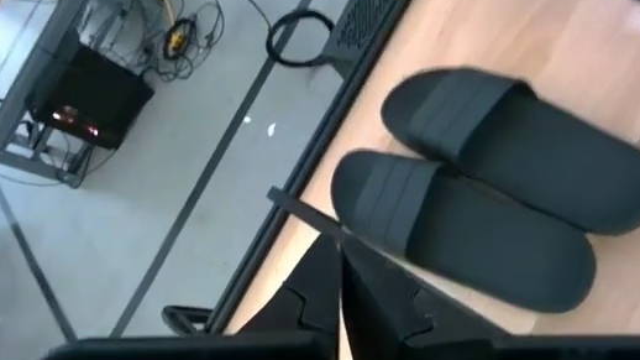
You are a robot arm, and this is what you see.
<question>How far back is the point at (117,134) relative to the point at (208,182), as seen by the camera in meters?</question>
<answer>0.44</answer>
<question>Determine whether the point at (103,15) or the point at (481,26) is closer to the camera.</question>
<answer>point at (481,26)</answer>
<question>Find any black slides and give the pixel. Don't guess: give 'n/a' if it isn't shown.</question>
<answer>(493,199)</answer>
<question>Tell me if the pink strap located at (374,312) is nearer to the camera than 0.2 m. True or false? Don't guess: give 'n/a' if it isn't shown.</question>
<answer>n/a</answer>
